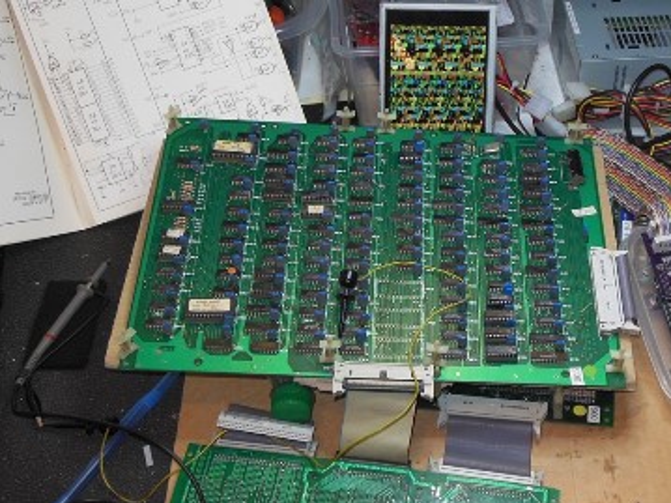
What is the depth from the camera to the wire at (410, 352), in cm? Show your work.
Edges: (383, 263), (349, 454)
Actual size across the view ≈ 13.6 cm
Size in pixels = √((383 - 349)² + (454 - 263)²) = 194 px
Focal length ≈ 800 px
Depth = focal length × actual size / size in pixels = 800 × 13.6 / 194 = 56.1 cm
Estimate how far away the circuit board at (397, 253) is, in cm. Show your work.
Edges: (114, 322), (621, 341)
Actual size across the view ≈ 39.2 cm
Size in pixels = √((621 - 114)² + (341 - 322)²) = 507 px
Depth = focal length × actual size / size in pixels = 800 × 39.2 / 507 = 61.9 cm
